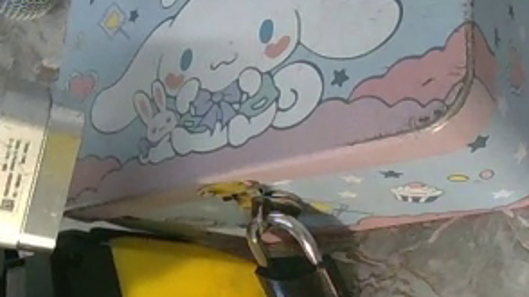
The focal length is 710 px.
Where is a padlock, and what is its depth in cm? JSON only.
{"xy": [304, 287], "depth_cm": 24.0}
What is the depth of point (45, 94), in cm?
19.2
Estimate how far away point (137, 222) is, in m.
0.259
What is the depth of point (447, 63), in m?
0.173
